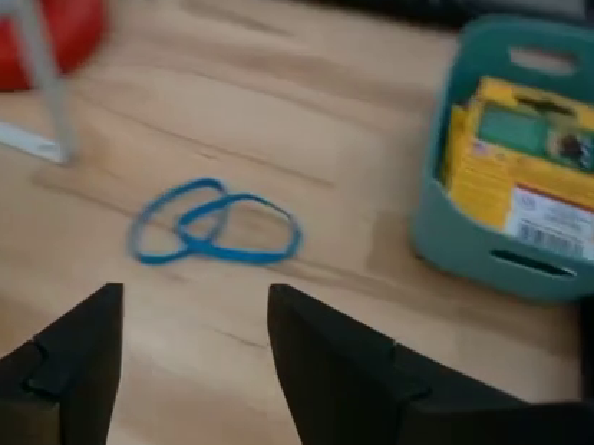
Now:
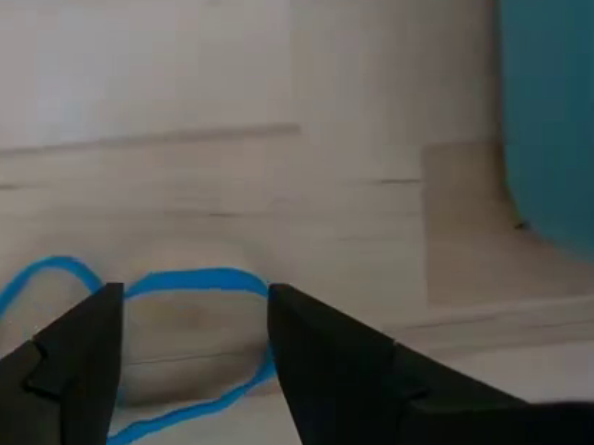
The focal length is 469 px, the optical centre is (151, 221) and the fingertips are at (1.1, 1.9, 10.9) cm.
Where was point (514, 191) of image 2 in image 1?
[415, 239]
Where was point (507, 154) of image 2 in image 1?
[412, 218]
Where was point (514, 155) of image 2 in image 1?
[416, 223]
